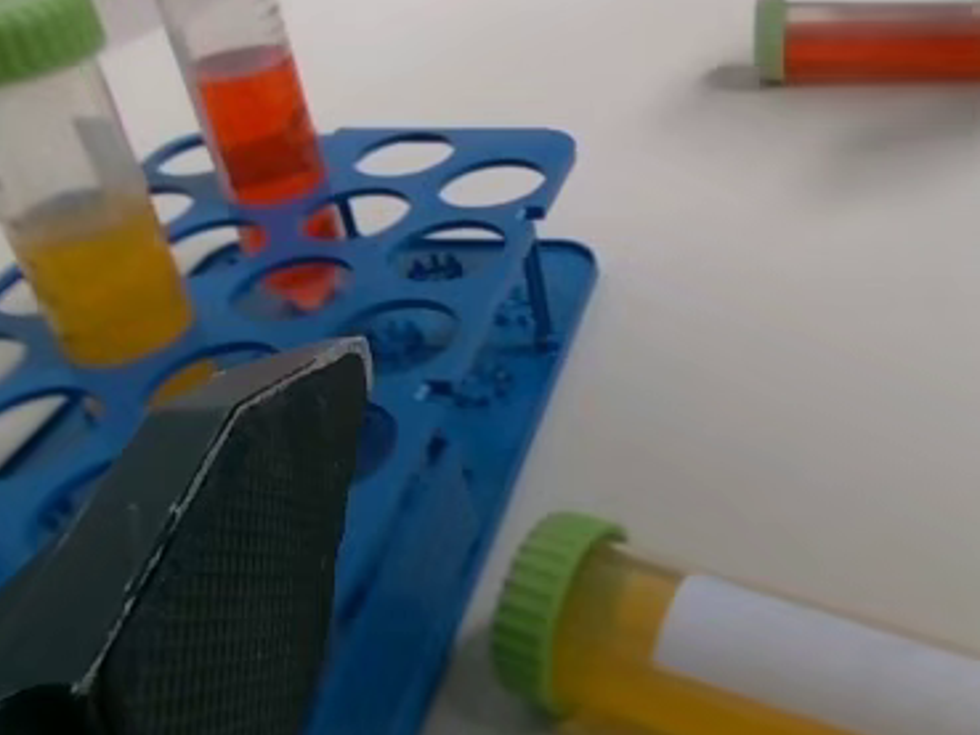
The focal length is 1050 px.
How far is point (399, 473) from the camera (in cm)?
17.9
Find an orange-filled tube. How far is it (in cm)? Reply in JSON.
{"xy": [811, 41], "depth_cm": 40.7}
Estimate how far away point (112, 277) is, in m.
0.210
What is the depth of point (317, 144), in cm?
28.1
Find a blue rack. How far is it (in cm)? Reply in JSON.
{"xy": [463, 303], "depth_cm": 22.1}
